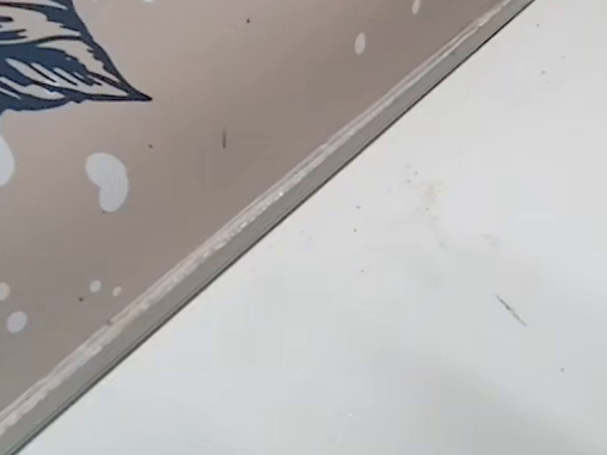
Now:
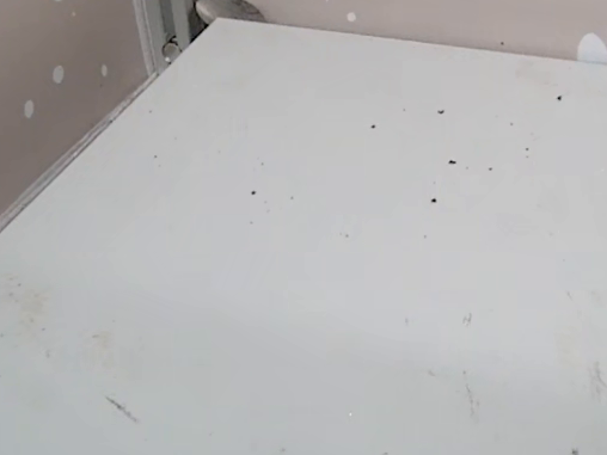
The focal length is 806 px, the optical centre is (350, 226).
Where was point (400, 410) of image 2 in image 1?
out of view
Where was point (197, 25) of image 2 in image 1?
out of view
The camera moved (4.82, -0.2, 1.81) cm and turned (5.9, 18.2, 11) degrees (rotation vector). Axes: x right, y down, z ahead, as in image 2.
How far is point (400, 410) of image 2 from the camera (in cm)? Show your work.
In image 1: out of view, so can't triangulate
Depth ~ 25.9 cm
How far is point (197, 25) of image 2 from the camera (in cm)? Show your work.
In image 1: out of view, so can't triangulate
Depth ~ 53.0 cm
